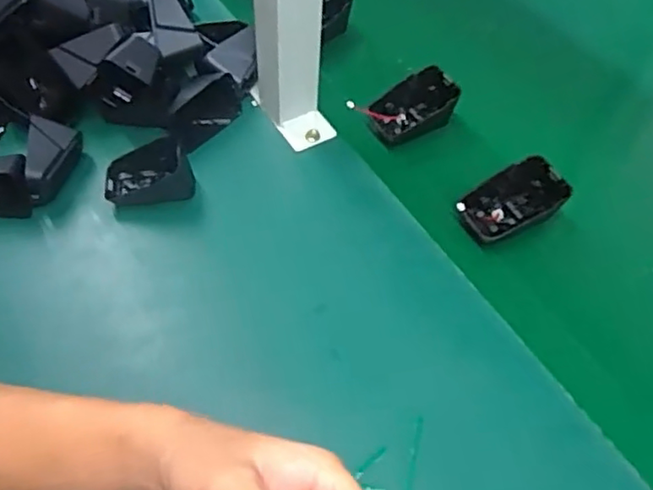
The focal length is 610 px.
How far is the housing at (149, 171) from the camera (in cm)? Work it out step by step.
Opposite edges: (105, 179), (195, 179)
Physical span ≈ 7.4 cm
Span in pixels = 195 − 105 = 90 px
Depth = focal length × physical span ÷ span in pixels = 610 × 7.4 ÷ 90 = 50.2 cm
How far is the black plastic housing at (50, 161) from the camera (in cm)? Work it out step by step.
Opposite edges: (45, 118), (39, 206)
Physical span ≈ 7.3 cm
Span in pixels = √((45 − 39)² + (206 − 118)²) = 88 px
Depth = focal length × physical span ÷ span in pixels = 610 × 7.3 ÷ 88 = 50.6 cm
